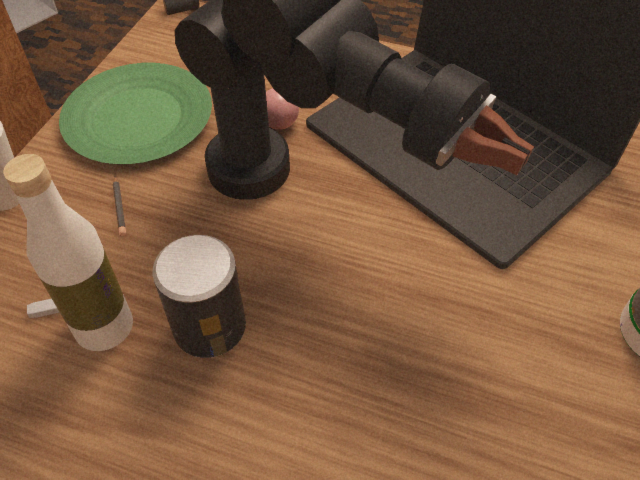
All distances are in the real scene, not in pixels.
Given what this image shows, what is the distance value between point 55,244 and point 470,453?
1.323 ft

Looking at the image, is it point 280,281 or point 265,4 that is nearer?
point 265,4

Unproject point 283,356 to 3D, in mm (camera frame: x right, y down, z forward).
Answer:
(-36, 116, 671)

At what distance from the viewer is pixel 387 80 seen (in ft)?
1.872

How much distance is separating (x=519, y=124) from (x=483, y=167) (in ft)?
0.311

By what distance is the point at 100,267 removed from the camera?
600 mm

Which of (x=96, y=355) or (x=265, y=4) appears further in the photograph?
(x=96, y=355)

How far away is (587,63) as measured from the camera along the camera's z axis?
76.9 cm

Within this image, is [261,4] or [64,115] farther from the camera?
[64,115]

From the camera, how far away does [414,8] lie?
7.623ft

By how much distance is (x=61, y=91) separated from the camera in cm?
206.9

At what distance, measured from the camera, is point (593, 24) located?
742 millimetres

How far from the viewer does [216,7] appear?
63.9 cm

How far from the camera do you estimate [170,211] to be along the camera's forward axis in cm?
78.8

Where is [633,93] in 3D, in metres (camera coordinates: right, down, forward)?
(0.345, -0.161, 0.746)

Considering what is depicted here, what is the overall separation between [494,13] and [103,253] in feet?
1.794

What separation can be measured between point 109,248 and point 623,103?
1.963 feet
